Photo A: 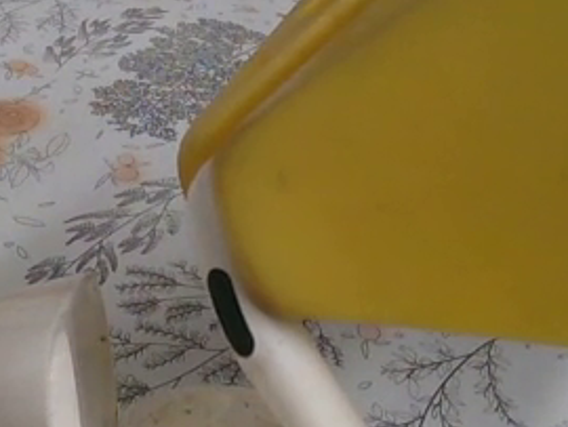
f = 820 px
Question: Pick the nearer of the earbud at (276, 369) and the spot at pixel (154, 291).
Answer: The earbud at (276, 369).

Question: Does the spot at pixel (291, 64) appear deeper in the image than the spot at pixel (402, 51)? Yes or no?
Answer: Yes.

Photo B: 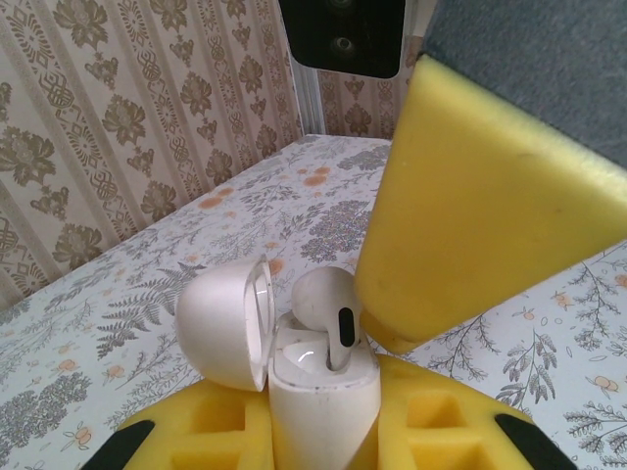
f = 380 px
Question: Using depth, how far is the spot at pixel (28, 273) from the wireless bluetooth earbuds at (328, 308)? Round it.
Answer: 57 centimeters.

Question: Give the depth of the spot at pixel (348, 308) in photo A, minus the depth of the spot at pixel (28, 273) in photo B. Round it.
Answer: -43 centimeters.

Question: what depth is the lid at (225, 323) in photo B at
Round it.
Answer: 6 centimeters.

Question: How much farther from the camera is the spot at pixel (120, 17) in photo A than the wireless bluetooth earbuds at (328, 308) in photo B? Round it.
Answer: 42 centimeters.

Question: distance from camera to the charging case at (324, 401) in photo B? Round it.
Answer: 6 centimeters.

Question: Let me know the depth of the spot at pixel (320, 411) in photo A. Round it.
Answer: 7 centimeters.

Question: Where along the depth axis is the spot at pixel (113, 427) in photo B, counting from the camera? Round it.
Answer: 31 centimeters.

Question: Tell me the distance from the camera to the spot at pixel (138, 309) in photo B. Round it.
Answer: 43 centimeters.

